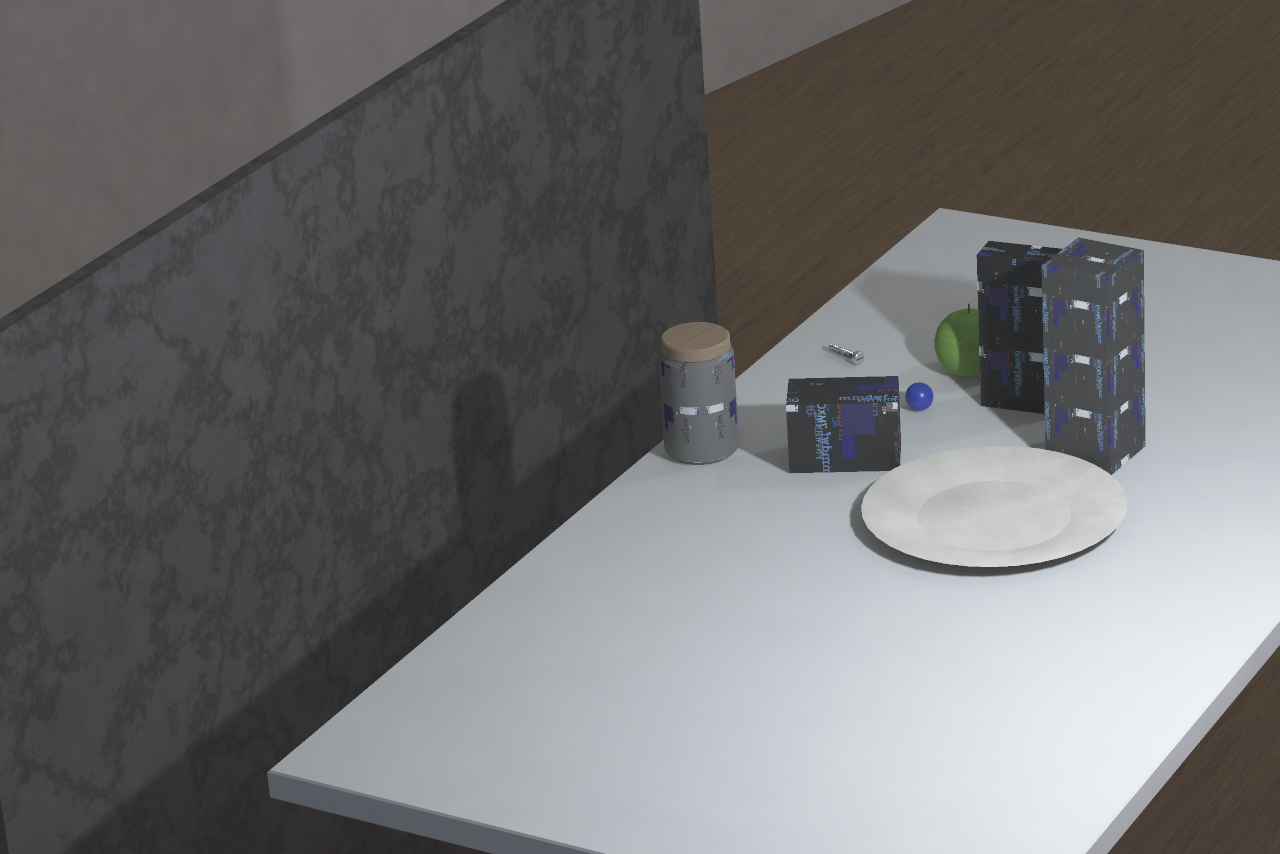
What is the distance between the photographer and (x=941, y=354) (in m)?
4.324

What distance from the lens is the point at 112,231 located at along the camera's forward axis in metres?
6.667

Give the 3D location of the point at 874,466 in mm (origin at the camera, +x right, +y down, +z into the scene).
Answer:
(240, 40, 4154)

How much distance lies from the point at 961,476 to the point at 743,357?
8.219ft

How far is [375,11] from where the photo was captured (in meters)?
6.983

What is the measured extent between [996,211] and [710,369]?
9.895 feet

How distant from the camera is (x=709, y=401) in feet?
13.646

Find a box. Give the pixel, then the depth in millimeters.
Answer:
(1094, 352), 4063 millimeters

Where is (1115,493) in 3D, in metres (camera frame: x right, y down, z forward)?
(0.475, 0.066, 4.047)

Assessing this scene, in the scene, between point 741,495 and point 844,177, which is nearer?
point 741,495

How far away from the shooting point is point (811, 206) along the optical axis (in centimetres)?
716.5

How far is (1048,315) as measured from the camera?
4076 millimetres

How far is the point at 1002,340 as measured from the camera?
13.893 feet

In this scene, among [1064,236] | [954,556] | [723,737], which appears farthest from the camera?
[1064,236]

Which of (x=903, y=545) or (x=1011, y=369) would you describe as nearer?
(x=903, y=545)

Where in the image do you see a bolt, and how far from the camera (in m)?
(854, 356), 4.383 m

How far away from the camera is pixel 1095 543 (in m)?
3.952

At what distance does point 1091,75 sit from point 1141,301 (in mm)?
3615

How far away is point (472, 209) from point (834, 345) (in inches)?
16.75
